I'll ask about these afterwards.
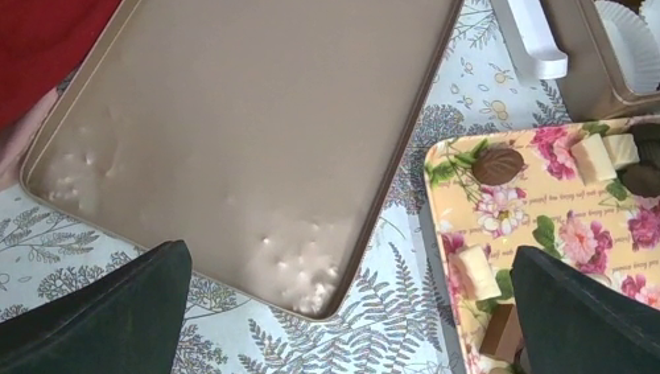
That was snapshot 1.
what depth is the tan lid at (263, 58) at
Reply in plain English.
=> The distance between the lens and the tan lid at (263, 58) is 38.8 centimeters.
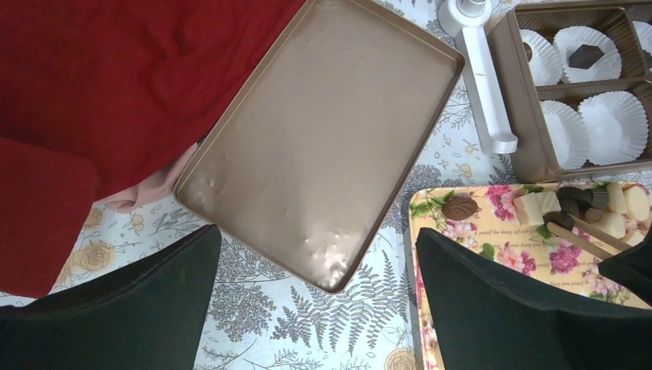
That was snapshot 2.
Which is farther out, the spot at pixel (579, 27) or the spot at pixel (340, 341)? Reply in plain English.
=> Ranking the spot at pixel (579, 27) and the spot at pixel (340, 341) by depth, the farther comes out as the spot at pixel (579, 27).
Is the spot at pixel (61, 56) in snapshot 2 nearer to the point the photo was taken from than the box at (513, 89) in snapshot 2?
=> Yes.
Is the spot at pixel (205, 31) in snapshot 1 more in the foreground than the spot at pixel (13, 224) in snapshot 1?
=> No.
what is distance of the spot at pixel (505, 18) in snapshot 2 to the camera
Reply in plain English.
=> The distance from the camera to the spot at pixel (505, 18) in snapshot 2 is 39.1 centimeters.
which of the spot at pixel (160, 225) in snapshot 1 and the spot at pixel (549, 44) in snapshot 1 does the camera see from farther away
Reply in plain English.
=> Out of the spot at pixel (160, 225) in snapshot 1 and the spot at pixel (549, 44) in snapshot 1, the one further from the camera is the spot at pixel (549, 44) in snapshot 1.
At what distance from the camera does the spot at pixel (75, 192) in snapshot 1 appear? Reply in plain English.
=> The camera is separated from the spot at pixel (75, 192) in snapshot 1 by 34.2 centimeters.
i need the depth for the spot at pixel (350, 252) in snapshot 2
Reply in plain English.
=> The depth of the spot at pixel (350, 252) in snapshot 2 is 36.4 centimeters.
